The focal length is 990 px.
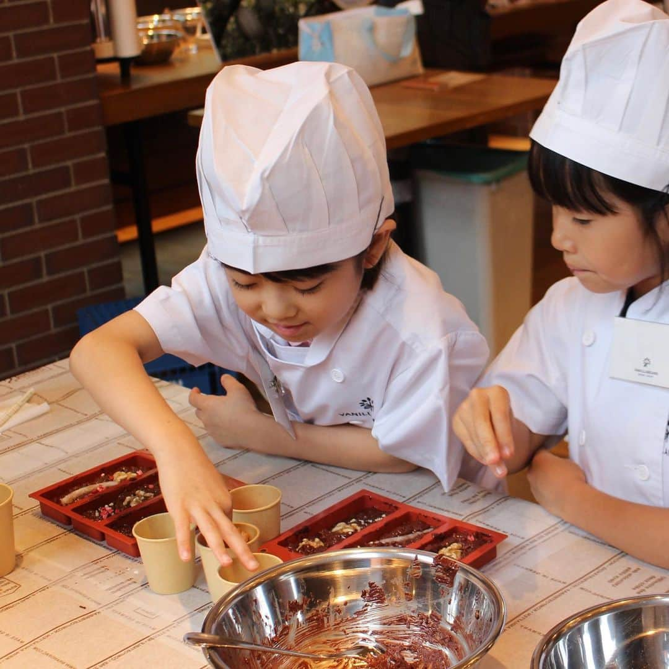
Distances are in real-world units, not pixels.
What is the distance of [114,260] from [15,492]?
1655 mm

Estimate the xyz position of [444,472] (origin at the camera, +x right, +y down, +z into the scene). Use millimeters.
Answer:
(147, 184, 1319)

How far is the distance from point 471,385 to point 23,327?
5.55 feet

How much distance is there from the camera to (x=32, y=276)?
273cm

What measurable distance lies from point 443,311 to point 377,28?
6.74ft

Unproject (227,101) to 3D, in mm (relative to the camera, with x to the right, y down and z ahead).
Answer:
(-127, -276, 1172)

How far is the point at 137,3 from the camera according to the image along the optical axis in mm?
4441

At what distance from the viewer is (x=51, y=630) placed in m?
1.04

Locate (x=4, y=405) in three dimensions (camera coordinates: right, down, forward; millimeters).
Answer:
(-533, 114, 1594)

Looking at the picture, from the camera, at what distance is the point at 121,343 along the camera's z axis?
1.36 metres

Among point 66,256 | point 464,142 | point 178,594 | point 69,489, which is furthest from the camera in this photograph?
point 464,142

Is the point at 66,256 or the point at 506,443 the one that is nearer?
the point at 506,443

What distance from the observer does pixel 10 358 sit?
9.05 feet

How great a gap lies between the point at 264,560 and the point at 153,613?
0.43 feet

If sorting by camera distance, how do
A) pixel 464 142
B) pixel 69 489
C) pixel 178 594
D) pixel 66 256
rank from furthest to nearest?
pixel 464 142 > pixel 66 256 > pixel 69 489 > pixel 178 594

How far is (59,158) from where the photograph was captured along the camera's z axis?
270cm

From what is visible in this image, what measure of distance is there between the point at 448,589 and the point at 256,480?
0.43 meters

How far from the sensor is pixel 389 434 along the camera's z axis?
1.35m

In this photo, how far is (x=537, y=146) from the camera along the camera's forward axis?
1.21 metres

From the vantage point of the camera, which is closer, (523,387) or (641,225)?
(641,225)

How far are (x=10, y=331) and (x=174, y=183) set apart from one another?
5.54 ft

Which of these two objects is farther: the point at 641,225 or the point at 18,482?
the point at 18,482

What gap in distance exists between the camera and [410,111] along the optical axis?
2.96 metres
